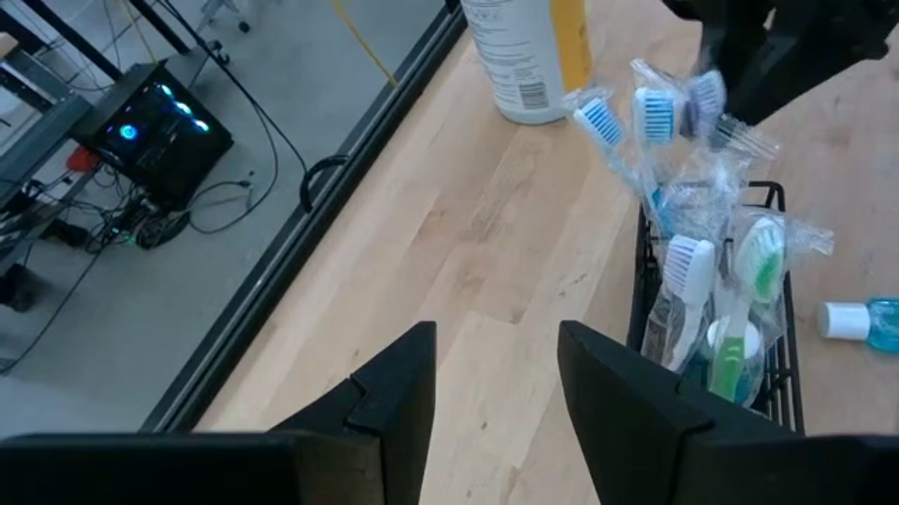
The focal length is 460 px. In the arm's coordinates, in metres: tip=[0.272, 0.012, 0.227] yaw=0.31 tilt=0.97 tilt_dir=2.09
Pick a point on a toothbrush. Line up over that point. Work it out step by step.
Toothbrush: at (688, 272)
Spot straight below the gripper: (576, 477)
Gap right in the picture: about 0.061 m
Gap up in the picture: about 0.043 m
Picture right, in the arm's axes = (cos(yaw), sin(yaw)) = (cos(0.31), sin(0.31)) = (0.952, 0.305)
Picture up, in the arm's axes = (-sin(yaw), cos(yaw)) = (-0.305, 0.952)
Move = gap right * picture right + gap up * picture up = 0.061 * (0.952, 0.305) + 0.043 * (-0.305, 0.952) = (0.045, 0.060) m
New position = tip + move = (0.272, 0.012) + (0.045, 0.060) = (0.317, 0.072) m
Length of the move = sqrt(0.045^2 + 0.060^2) = 0.075 m
Already lined up (within 0.02 m)? 0.075 >= 0.02, so no
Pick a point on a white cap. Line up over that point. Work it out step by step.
White cap: at (844, 317)
Spot straight below the gripper: (576, 477)
Gap right in the picture: about 0.176 m
Gap up in the picture: about 0.077 m
Picture right, in the arm's axes = (cos(yaw), sin(yaw)) = (cos(0.31), sin(0.31)) = (0.952, 0.305)
Picture up, in the arm's axes = (-sin(yaw), cos(yaw)) = (-0.305, 0.952)
Move = gap right * picture right + gap up * picture up = 0.176 * (0.952, 0.305) + 0.077 * (-0.305, 0.952) = (0.144, 0.127) m
New position = tip + move = (0.272, 0.012) + (0.144, 0.127) = (0.416, 0.139) m
Length of the move = sqrt(0.144^2 + 0.127^2) = 0.192 m
Already lined up (within 0.02 m)? 0.192 >= 0.02, so no
